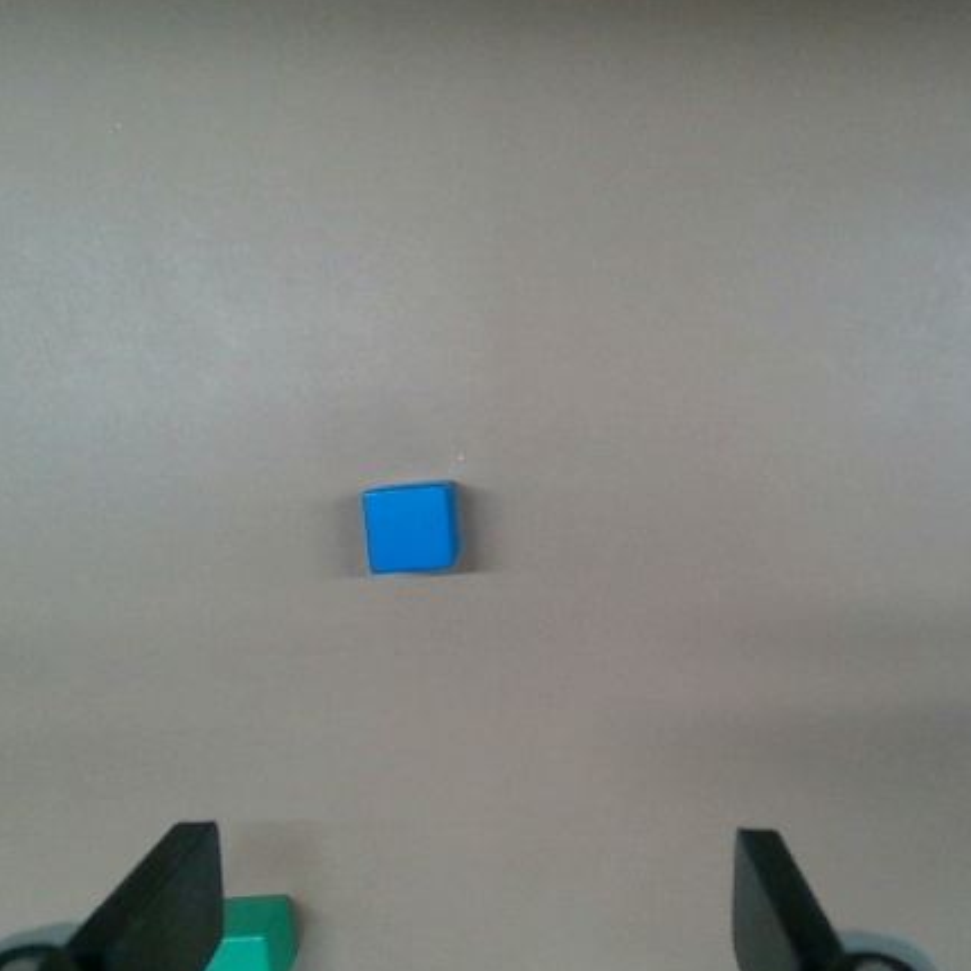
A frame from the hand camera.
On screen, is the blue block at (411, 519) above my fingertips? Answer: yes
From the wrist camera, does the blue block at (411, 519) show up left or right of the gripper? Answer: left
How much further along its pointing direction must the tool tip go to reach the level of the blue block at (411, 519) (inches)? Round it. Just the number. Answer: 14
